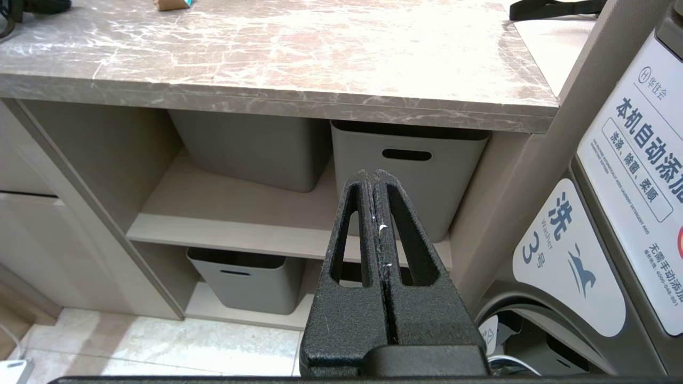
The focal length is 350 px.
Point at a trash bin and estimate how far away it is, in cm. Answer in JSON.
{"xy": [252, 279], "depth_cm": 90.6}
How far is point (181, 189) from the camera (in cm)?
88.1
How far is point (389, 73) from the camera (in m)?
0.427
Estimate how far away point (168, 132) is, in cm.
91.9
